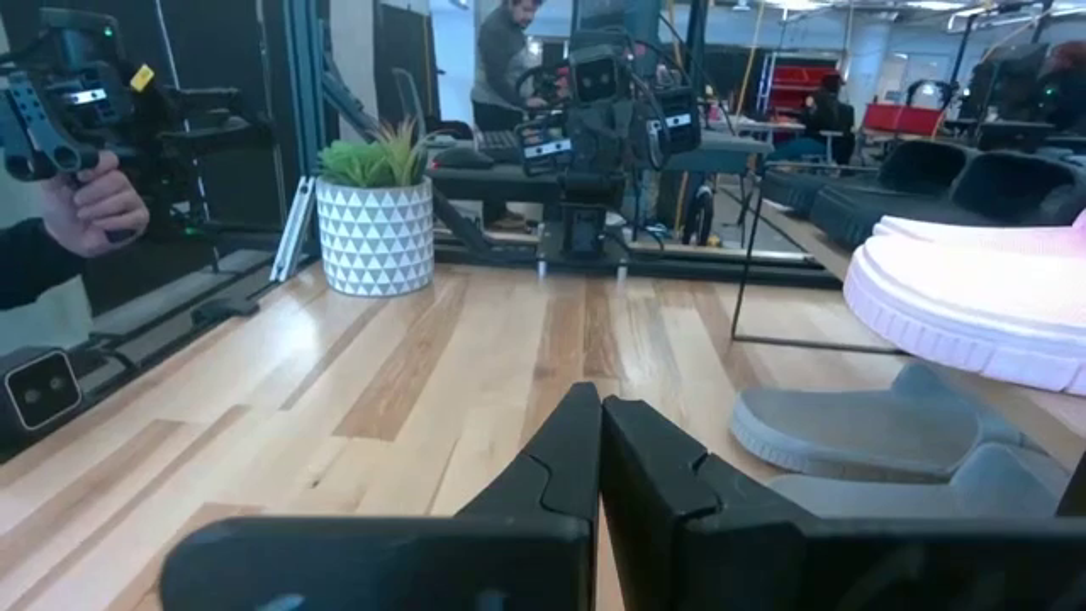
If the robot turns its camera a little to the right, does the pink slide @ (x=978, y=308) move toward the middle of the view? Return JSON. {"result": "yes"}
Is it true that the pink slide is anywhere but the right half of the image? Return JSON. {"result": "no"}
